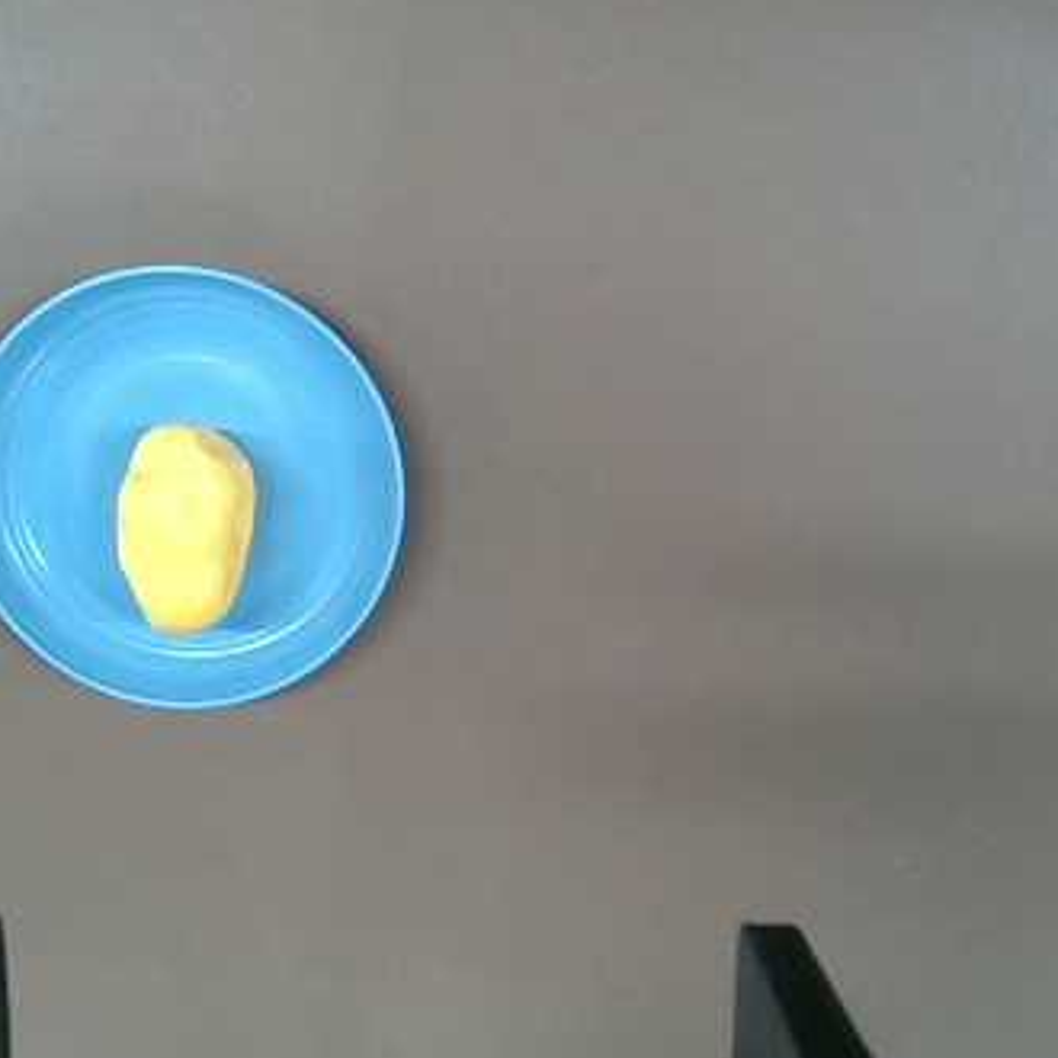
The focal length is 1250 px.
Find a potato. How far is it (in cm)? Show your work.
Position in the image: (190, 527)
Edges: (185, 424), (185, 633)
Span in the image = 633 - 424 = 209 px
Actual span ≈ 8.8 cm
Depth = focal length × actual span / span in the image = 1250 × 8.8 / 209 = 52.6 cm
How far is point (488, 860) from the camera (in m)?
0.599
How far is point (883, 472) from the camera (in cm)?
56.2
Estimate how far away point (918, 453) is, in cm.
56.0
